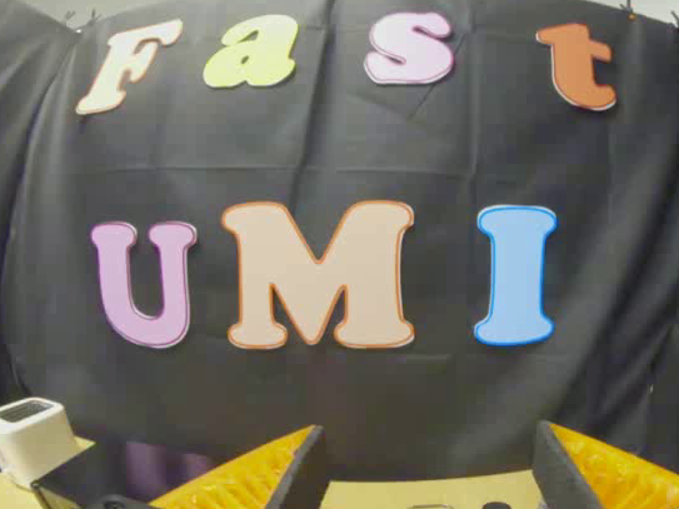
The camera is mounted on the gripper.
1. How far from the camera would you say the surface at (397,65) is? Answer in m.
~0.80 metres
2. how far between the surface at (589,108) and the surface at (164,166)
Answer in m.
~0.97 metres
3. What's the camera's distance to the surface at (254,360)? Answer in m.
~0.80 metres
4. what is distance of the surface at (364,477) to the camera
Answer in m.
~0.77 metres
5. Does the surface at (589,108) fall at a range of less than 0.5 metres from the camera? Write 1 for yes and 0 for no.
0
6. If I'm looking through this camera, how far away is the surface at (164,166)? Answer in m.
~0.85 metres
